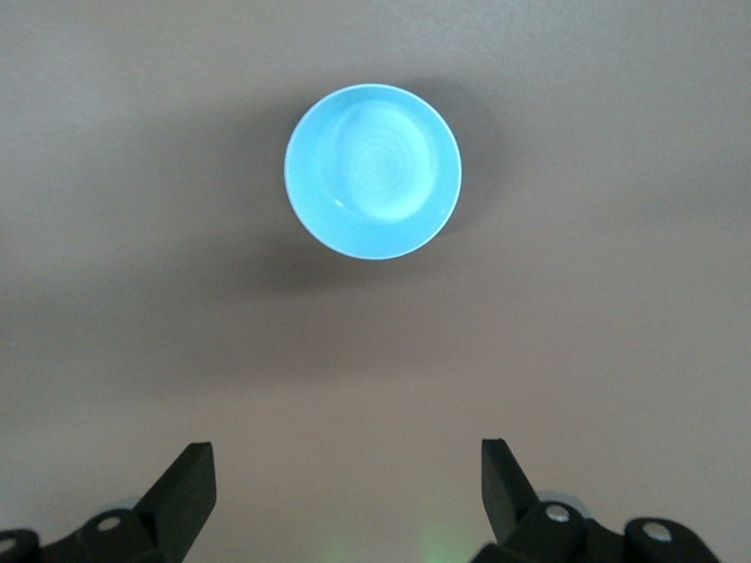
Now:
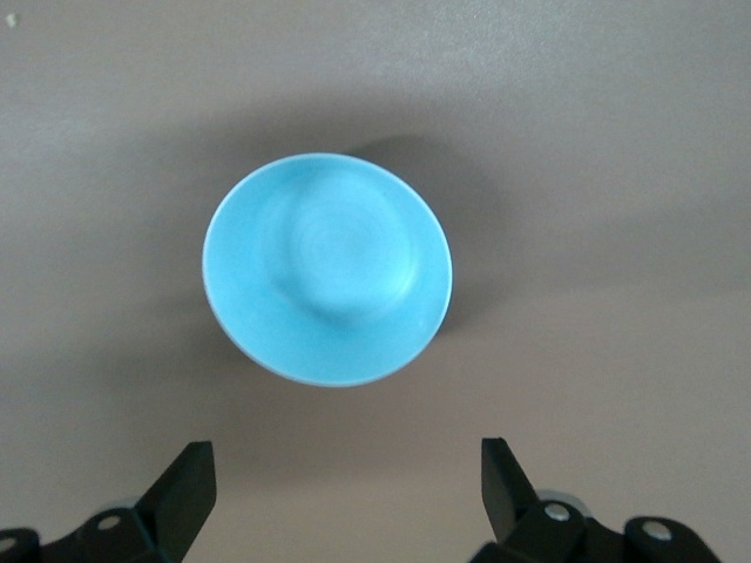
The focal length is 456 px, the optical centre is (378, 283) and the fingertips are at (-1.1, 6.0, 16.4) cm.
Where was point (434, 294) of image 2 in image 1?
[447, 195]
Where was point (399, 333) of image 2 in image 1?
[419, 223]
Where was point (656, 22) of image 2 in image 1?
out of view
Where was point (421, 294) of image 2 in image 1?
[437, 196]
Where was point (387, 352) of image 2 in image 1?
[409, 236]
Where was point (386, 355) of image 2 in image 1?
[408, 239]
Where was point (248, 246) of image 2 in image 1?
[313, 156]
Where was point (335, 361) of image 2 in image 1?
[370, 242]
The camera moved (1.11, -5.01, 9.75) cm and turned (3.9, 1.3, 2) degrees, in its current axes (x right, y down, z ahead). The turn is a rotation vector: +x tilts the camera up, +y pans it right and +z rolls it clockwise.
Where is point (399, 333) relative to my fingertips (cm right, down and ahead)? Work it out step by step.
Same point in image 1: (419, 223)
Lens distortion: small
Corrected for the turn = (419, 223) rotated by (-3.9, -1.3, -2) degrees = (407, 253)
Disparity in y = 253 - 333 = -80 px
Pixels from centre = 253 - 283 = -30 px
Depth = (focal length * move down - pixels from centre * move ahead) / disparity = (456 * (-5.01) - (-30) * 9.75) / (-80) = (-2284.56 - (-292.5)) / (-80) = -1992.06 / (-80) = 24.9 cm
Right of the camera = (x - centre x) * depth / focal length = (399 - 378) * 24.9 / 456 = 1.1 cm
Down from the camera = (y - centre y) * depth / focal length = (333 - 283) * 24.9 / 456 = 2.7 cm
Offset = (right, down, depth) - fingertips = (1.1, 2.7, 24.9) - (-1.1, 6.0, 16.4) = (2.2, -3.3, 8.5) cm
Would closing now pinch that exact spot? no
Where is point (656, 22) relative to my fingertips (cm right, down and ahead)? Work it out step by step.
Same point in image 1: out of view, so can't triangulate
Depth ≈ 21.0 cm
Right of the camera ≈ 13.0 cm
Down from the camera ≈ -12.2 cm
Offset = (right, down, depth) - fingertips = (13.0, -12.2, 21.0) - (-1.1, 6.0, 16.4) = (14.1, -18.2, 4.6) cm
Would closing now pinch that exact spot? no
